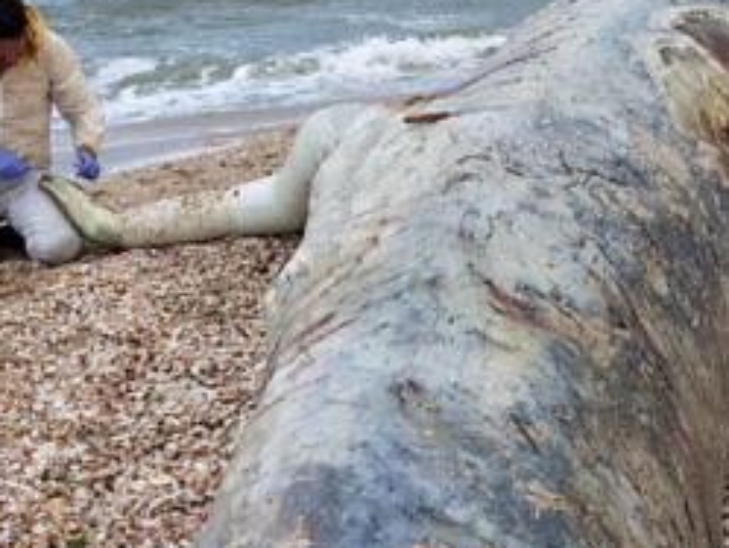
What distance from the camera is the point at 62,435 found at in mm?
2976

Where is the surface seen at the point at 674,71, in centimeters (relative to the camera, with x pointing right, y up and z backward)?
(92, 59, -329)

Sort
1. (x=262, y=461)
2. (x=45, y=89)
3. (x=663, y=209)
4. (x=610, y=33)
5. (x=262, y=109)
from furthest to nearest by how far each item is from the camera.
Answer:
(x=262, y=109) → (x=45, y=89) → (x=610, y=33) → (x=663, y=209) → (x=262, y=461)

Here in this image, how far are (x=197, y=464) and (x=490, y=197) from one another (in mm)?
1027

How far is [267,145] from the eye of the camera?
22.6 ft

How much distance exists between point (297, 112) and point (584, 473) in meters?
7.08

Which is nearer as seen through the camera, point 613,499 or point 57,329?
point 613,499

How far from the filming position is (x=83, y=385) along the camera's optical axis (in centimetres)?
328

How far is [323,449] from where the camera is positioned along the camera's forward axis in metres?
1.72

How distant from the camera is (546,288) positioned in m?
2.13

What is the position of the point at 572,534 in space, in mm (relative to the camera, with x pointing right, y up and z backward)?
(328, -410, -1676)

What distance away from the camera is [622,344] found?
6.98 ft

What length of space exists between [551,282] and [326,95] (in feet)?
23.9

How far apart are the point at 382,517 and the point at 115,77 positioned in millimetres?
8990

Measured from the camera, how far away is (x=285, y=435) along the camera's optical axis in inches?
71.7

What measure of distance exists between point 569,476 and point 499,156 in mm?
1028

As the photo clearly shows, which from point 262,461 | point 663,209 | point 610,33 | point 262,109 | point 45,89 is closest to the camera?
point 262,461

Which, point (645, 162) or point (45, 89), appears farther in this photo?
point (45, 89)

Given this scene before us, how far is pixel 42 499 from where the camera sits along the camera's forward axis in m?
2.65

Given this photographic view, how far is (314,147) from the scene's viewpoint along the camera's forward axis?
3.84 meters

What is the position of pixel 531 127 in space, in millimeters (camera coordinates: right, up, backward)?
(420, 363, -2774)

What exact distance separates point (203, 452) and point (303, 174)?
1.48 meters

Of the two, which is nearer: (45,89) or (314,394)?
(314,394)
